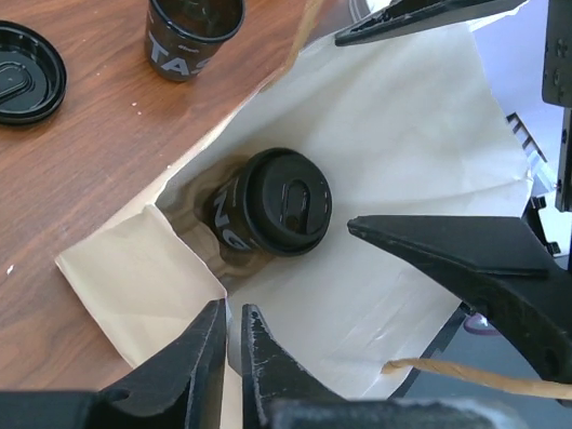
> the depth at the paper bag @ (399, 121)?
~274 millimeters
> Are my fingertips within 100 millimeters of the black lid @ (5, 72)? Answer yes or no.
no
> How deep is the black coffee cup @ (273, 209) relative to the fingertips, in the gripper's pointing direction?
~143 millimeters
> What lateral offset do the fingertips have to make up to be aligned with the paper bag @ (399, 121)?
right: 103 millimeters
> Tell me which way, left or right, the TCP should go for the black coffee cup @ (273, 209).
right
